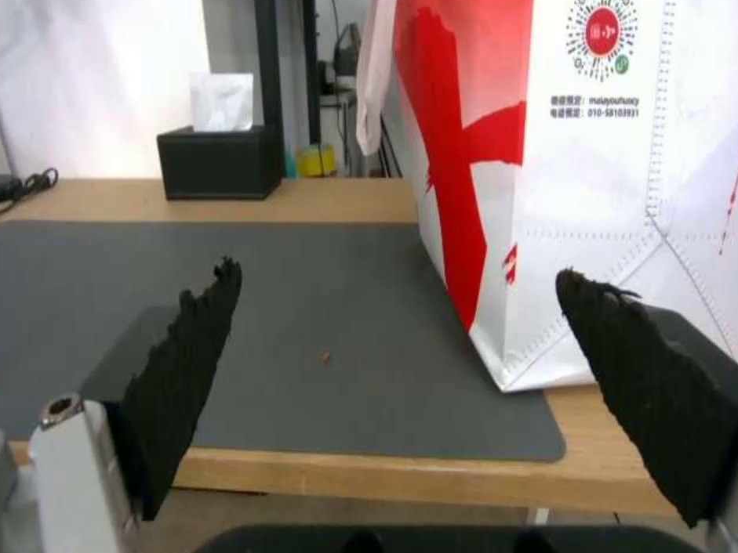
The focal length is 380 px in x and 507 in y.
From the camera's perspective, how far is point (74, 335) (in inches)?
15.22

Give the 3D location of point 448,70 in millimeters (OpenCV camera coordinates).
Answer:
(60, -117, 287)

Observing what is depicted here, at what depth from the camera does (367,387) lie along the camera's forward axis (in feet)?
1.05

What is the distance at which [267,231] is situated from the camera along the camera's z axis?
1.988 feet

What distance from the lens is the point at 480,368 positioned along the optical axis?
33.3 cm

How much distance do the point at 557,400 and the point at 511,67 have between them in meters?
0.19

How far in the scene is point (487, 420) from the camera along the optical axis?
28.8cm

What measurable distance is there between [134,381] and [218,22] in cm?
95.2

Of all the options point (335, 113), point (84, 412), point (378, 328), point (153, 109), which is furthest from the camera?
point (335, 113)

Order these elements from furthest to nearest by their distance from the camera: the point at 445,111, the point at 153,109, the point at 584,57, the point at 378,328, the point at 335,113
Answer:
the point at 335,113 → the point at 153,109 → the point at 378,328 → the point at 445,111 → the point at 584,57

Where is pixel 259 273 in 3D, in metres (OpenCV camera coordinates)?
(-0.140, -0.003, 0.490)

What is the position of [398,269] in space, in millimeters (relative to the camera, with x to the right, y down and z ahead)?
(39, -7, 496)

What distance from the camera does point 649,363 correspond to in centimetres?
8.6

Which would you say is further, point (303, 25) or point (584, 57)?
point (303, 25)

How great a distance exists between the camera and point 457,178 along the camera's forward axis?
29.6cm

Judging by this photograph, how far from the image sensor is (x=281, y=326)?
15.48 inches

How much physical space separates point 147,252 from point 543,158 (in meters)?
0.52

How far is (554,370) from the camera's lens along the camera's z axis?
29.2 cm

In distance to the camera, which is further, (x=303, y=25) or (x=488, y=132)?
(x=303, y=25)

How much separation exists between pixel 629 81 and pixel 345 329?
0.28 m

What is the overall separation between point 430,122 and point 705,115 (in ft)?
0.60

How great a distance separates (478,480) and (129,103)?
95.6 centimetres
